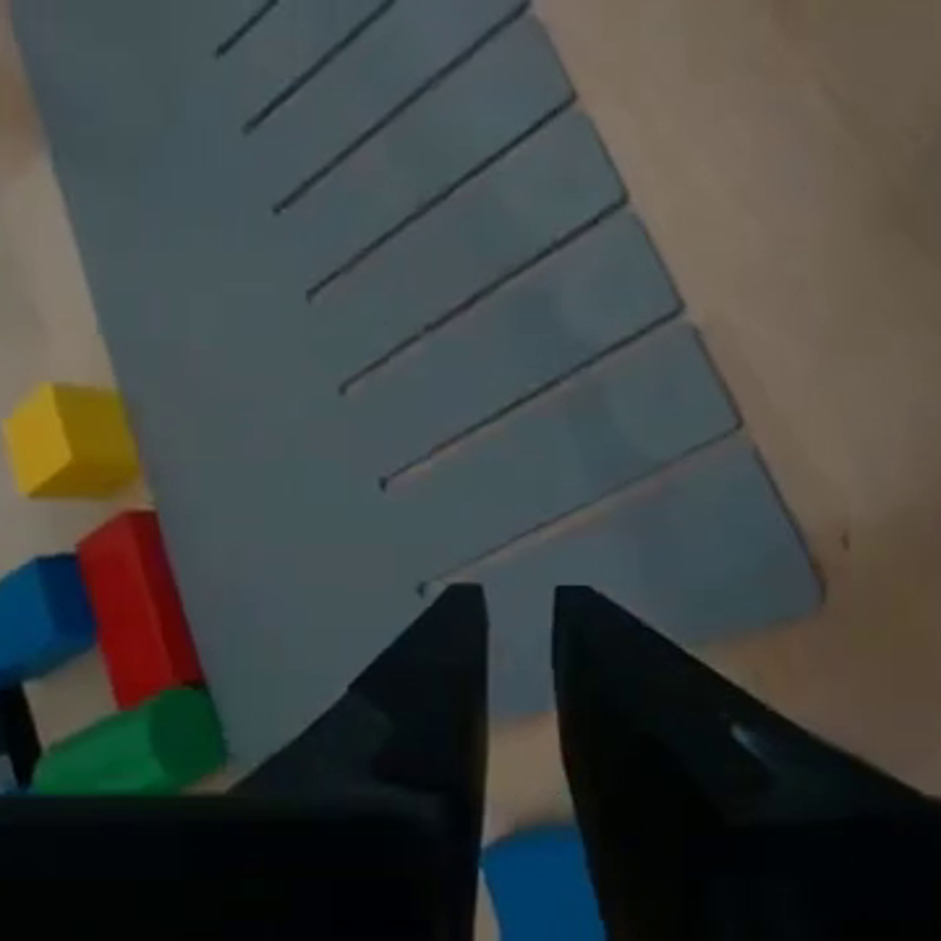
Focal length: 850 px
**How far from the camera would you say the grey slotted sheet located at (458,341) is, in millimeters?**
228 mm.

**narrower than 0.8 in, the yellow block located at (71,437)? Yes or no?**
No.

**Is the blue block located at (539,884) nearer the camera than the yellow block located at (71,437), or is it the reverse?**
The blue block.

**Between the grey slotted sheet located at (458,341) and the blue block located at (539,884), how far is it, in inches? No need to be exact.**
6 in.

